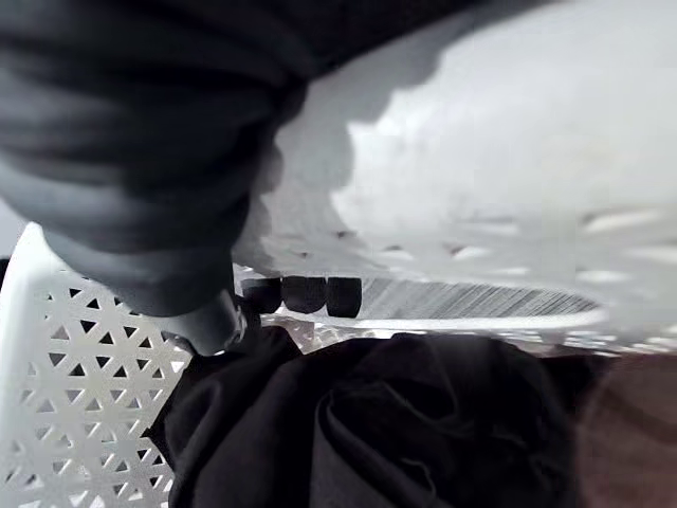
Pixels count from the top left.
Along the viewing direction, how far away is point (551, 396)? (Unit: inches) 6.1 inches
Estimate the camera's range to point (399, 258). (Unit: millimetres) 75 millimetres
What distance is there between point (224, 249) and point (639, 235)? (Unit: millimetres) 68 millimetres
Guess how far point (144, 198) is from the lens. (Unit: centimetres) 4.4 centimetres
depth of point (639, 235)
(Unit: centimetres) 4.7 centimetres
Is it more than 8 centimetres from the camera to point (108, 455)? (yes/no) Yes
